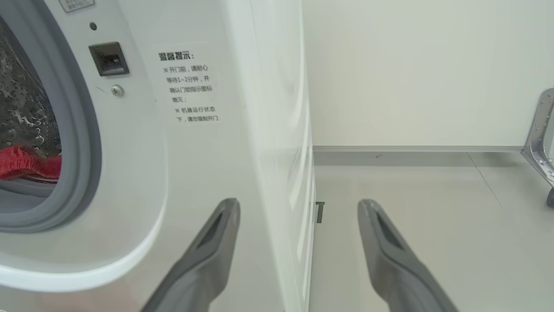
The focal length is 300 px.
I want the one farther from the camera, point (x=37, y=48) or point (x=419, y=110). Point (x=419, y=110).
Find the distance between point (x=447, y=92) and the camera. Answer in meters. 0.748 m.
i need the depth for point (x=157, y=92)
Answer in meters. 0.207 m.
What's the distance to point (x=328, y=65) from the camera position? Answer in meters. 0.773 m.
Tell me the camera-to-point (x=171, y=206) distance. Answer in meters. 0.251 m.
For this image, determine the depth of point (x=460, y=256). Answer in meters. 0.566 m.
